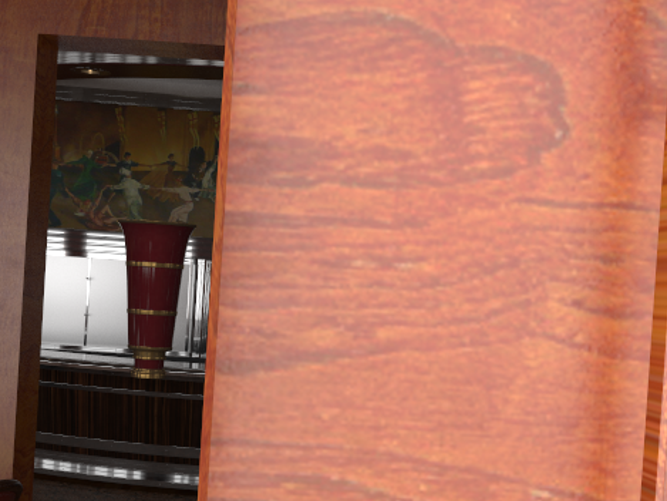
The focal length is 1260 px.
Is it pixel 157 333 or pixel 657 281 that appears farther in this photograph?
pixel 157 333

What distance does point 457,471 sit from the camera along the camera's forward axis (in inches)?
51.4

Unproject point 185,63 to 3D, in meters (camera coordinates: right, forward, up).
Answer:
(-1.23, 10.60, 1.55)

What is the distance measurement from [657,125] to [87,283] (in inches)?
486

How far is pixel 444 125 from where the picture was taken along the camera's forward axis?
4.31 feet

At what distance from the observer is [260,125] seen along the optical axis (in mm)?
1303

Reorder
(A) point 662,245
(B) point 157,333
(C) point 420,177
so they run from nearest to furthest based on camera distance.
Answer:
(A) point 662,245 < (C) point 420,177 < (B) point 157,333

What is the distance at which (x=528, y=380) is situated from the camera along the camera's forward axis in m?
1.31

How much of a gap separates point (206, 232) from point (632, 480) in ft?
39.6

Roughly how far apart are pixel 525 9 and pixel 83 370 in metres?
9.61

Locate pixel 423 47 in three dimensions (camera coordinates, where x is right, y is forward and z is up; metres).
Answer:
(0.09, 1.32, 0.21)

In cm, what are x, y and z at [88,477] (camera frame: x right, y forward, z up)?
(-204, 1042, -189)

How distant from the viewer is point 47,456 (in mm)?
10813

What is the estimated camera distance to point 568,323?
1.32 m

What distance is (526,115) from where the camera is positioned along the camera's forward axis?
1322mm

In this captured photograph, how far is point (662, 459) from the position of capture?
1200mm

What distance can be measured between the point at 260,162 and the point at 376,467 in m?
0.34

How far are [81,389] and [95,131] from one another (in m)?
3.54

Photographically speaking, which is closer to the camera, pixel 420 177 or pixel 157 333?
pixel 420 177

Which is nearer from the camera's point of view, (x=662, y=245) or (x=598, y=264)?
(x=662, y=245)

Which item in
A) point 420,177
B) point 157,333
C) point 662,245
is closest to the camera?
point 662,245

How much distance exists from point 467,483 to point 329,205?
32 centimetres

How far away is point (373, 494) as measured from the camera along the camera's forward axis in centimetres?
130
